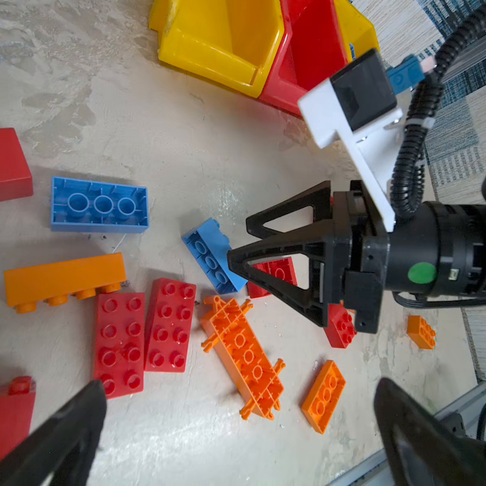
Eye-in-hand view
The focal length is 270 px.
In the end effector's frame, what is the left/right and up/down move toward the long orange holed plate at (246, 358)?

The gripper should go 0.5 cm right and 11.2 cm down.

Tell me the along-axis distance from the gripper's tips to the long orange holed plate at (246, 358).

Something like 10.7 cm.

